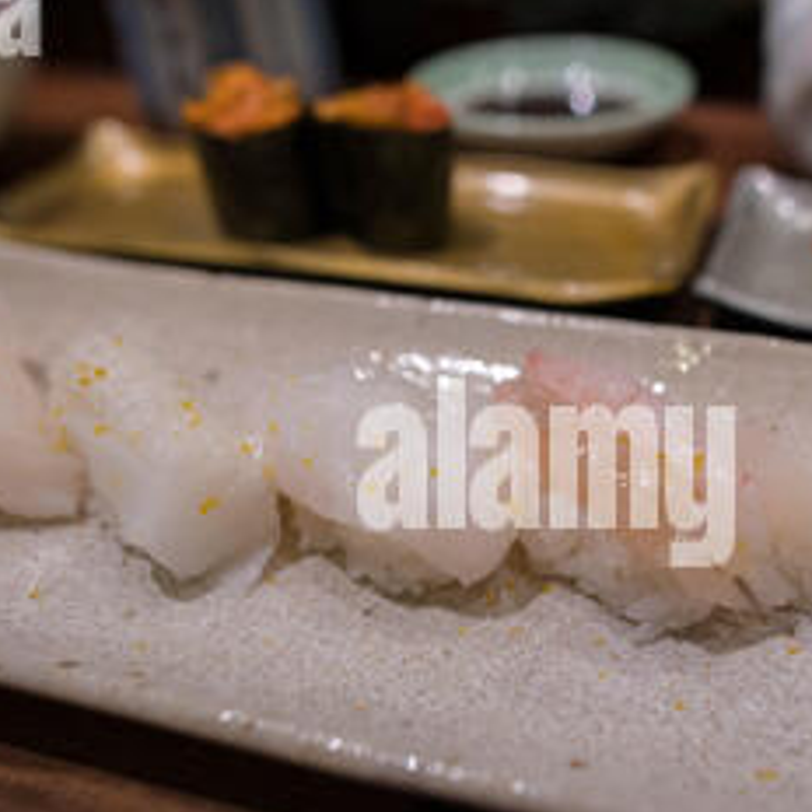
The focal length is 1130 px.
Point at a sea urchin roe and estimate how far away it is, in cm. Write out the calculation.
Pixel: (386, 110)
Opposite edges: (316, 106), (446, 110)
Size in pixels = √((446 − 316)² + (110 − 106)²) = 130 px
Physical size ≈ 3.5 cm
Distance = focal length × physical size ÷ size in pixels = 1130 × 3.5 ÷ 130 = 30.4 cm
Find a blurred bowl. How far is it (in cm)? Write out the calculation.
Pixel: (558, 92)
Opposite edges: (414, 78), (691, 92)
Size in pixels = √((691 − 414)² + (92 − 78)²) = 277 px
Physical size ≈ 9.7 cm
Distance = focal length × physical size ÷ size in pixels = 1130 × 9.7 ÷ 277 = 39.6 cm
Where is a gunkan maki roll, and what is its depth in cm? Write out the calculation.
Pixel: (257, 152)
Opposite edges: (229, 64), (281, 239)
Size in pixels = √((281 − 229)² + (239 − 64)²) = 183 px
Physical size ≈ 5.1 cm
Distance = focal length × physical size ÷ size in pixels = 1130 × 5.1 ÷ 183 = 31.5 cm
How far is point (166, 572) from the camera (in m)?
0.221
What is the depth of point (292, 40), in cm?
39.4
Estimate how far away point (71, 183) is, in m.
0.361
